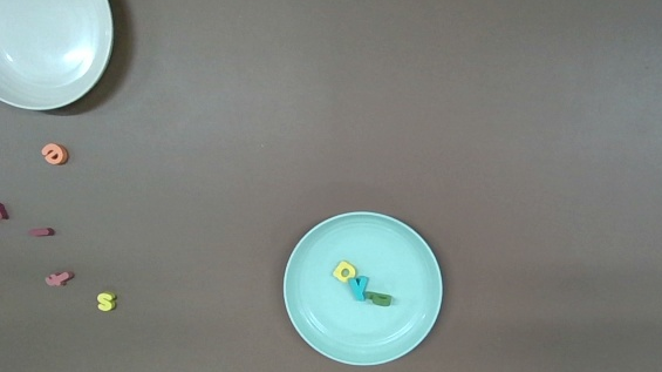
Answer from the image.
Q1. With the gripper opened to 8.2 centimetres, will the plate at 363,333 fit between the fingers?
A1. No

Q2. Find the distance between the plate at 363,333 and the camera. I need it in cm. Round it.
A2. 60 centimetres

